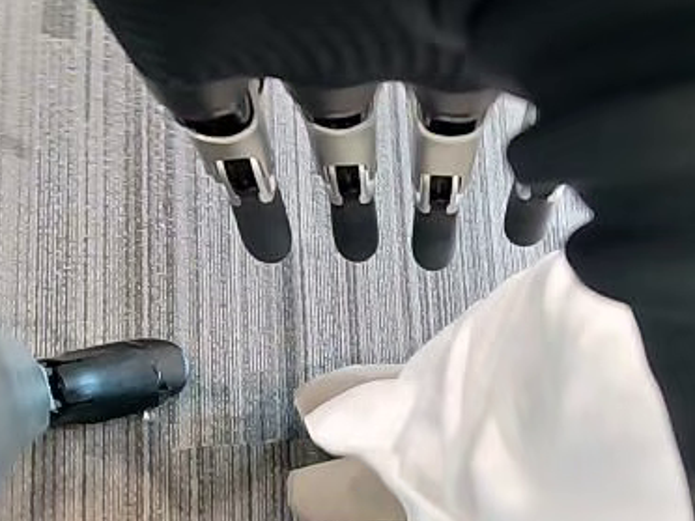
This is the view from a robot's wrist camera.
depth to point <79, 25> (mm)	597
closer to viewer point <109, 484> vs point <226, 36>	point <226, 36>
point <236, 281> depth (mm)	571
point <129, 277> depth estimate (mm)	551
point <58, 430> distance from viewpoint (mm)	508
camera-to-point <510, 223> distance (mm)	171
straight-line distance point <236, 281> to point <58, 430> (mm)	205
